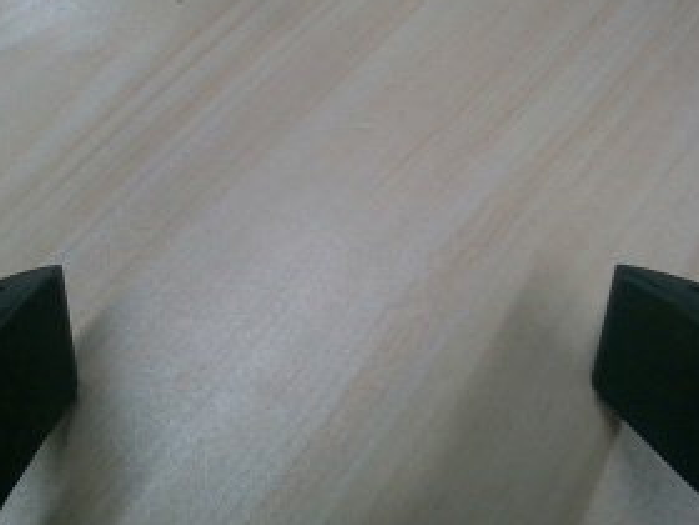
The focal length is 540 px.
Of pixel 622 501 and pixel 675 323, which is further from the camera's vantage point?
pixel 622 501

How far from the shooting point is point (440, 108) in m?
0.157

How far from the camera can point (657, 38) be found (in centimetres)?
17.5

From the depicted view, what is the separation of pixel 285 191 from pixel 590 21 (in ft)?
0.364

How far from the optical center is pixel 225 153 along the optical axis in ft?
0.469

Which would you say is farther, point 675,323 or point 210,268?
point 210,268

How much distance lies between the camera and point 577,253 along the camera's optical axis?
0.469 ft

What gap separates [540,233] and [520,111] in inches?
1.54

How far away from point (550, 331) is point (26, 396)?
4.37 inches

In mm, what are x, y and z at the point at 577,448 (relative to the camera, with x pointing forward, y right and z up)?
(122, 48, -39)

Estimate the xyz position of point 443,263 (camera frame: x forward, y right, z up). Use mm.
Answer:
(138, 22, 0)

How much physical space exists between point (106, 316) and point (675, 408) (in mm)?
110

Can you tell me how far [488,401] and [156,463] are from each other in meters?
0.073

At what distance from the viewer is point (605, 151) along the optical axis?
0.516 feet

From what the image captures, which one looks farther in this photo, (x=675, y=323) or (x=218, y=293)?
(x=218, y=293)

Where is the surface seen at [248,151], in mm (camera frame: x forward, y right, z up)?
(144, -28, 30)

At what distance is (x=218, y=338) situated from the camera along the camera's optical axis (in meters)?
0.123

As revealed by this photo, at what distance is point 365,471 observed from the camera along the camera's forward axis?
116mm

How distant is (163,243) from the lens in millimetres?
130

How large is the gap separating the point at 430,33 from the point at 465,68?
0.017 m

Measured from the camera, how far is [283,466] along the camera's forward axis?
114mm
